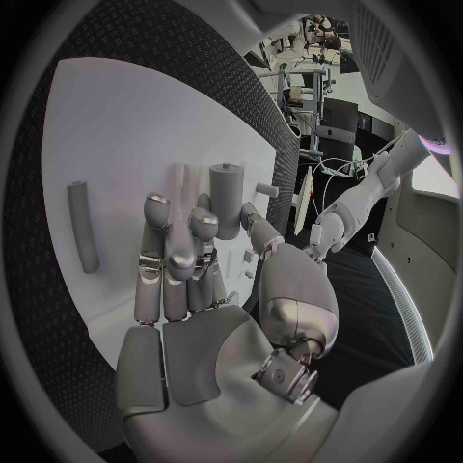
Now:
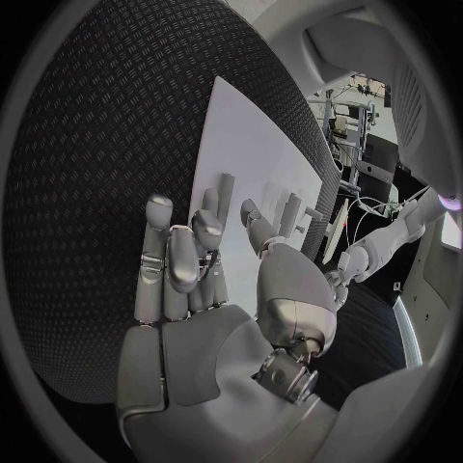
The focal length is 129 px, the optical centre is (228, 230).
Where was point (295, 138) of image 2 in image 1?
[221, 95]
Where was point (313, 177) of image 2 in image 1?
[261, 146]
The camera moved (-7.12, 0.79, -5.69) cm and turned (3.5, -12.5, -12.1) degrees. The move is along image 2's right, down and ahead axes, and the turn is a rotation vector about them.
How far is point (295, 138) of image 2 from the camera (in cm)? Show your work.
Match in image 1: (221, 95)
Lens distortion: too large to triangulate
Depth ≈ 18.8 cm
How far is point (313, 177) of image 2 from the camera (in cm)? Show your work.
Match in image 1: (261, 146)
Lens distortion: too large to triangulate
Depth ≈ 27.2 cm
